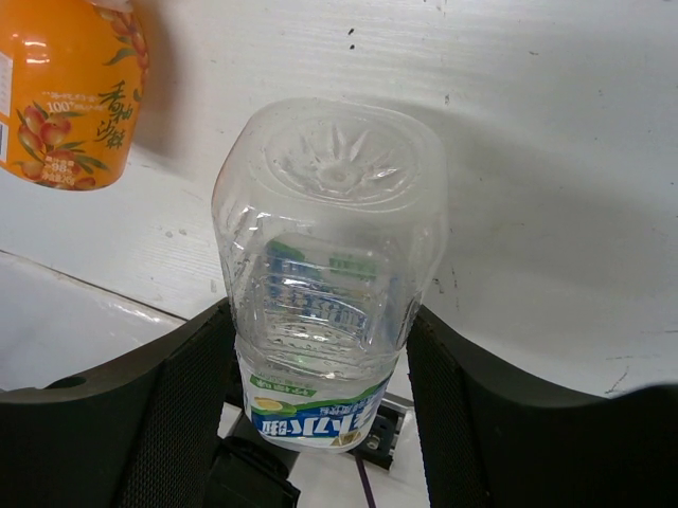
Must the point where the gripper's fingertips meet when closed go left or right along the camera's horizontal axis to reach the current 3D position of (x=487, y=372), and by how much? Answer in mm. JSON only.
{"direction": "right", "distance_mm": 36}

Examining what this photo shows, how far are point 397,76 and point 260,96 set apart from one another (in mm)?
72

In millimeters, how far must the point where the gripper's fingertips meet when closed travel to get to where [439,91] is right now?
105

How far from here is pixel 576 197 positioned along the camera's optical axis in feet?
0.597

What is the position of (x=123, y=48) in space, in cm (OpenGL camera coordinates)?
(-9.6, 9.4, -18.2)

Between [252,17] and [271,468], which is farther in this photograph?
[271,468]

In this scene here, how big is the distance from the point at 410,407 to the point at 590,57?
0.265 metres

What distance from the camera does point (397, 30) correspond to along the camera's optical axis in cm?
16.7

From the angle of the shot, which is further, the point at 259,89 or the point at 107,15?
the point at 259,89

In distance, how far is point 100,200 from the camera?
0.313 meters

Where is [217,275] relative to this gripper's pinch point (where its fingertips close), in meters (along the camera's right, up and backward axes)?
(-0.087, 0.005, -0.168)

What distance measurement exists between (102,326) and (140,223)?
0.196 m

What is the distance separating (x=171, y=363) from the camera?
89 mm

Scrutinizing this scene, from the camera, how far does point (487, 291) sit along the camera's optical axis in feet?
0.760

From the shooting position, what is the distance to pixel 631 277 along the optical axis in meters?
0.195

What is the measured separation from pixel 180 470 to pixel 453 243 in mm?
169

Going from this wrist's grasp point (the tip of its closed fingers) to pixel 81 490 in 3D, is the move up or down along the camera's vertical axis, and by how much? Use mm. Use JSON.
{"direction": "down", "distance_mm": 19}

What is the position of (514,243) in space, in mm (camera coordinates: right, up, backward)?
(88, 8, -207)

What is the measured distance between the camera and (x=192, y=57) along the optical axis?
20.9 cm

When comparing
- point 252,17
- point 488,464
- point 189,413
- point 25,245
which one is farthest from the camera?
point 25,245

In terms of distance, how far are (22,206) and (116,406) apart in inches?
15.25

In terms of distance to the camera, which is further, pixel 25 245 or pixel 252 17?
pixel 25 245

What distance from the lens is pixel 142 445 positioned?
0.250 feet

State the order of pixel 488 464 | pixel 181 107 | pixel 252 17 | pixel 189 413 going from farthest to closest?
pixel 181 107
pixel 252 17
pixel 189 413
pixel 488 464

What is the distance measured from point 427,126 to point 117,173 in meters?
0.160

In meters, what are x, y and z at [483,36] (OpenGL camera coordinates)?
(0.055, 0.086, -0.158)

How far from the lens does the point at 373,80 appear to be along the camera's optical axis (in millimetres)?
183
